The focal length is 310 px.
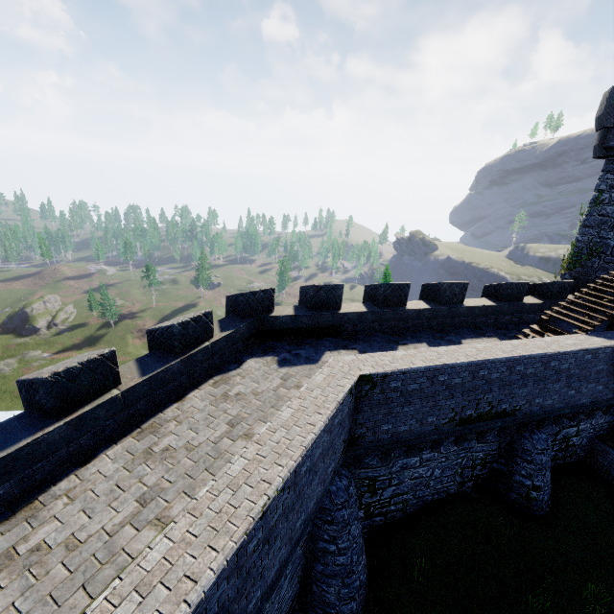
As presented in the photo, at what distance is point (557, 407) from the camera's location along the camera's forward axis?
37.2 feet

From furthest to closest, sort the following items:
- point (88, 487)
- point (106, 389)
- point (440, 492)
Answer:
point (440, 492)
point (106, 389)
point (88, 487)

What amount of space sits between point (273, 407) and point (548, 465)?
1130 centimetres

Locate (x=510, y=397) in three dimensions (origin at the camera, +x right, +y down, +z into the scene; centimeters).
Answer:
(681, 303, 1025)

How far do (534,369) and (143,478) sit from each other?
11472mm

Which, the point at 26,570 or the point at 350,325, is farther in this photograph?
the point at 350,325

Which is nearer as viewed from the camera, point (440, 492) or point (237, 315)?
point (237, 315)

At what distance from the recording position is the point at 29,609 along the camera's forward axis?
4.06 m

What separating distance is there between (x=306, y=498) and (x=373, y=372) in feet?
11.0

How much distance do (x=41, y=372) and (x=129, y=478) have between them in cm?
264

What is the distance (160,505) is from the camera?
545cm

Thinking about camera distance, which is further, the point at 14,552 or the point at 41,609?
the point at 14,552

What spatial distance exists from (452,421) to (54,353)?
239 ft

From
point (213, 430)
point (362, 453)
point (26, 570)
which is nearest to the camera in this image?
point (26, 570)

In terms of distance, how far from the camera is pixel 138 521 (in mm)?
5180

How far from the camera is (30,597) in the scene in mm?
4168

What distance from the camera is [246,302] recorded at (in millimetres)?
10461

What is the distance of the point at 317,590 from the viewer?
9.47 meters

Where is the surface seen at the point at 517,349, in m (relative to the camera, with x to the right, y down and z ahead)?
(6.85, 1.39, 9.98)

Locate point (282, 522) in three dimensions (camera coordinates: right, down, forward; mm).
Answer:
(-427, 3763, 5363)

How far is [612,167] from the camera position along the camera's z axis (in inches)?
630

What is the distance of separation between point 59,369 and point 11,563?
287 centimetres

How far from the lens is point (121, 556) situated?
468 centimetres
